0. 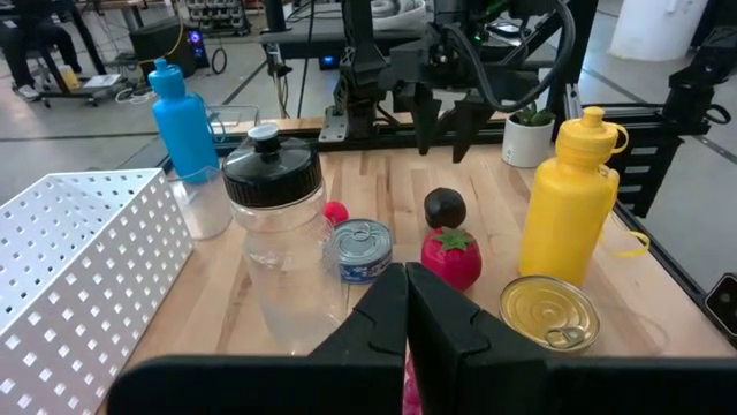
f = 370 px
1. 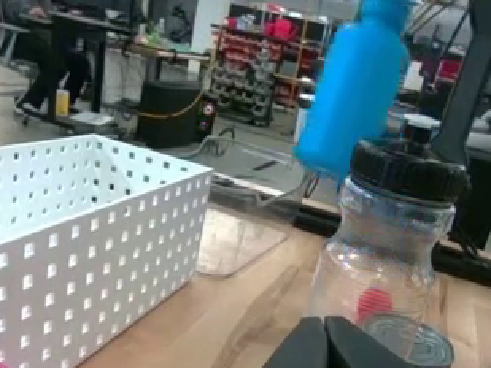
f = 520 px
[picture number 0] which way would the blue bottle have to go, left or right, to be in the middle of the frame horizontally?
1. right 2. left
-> 1
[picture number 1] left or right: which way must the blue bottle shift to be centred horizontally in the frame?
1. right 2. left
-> 2
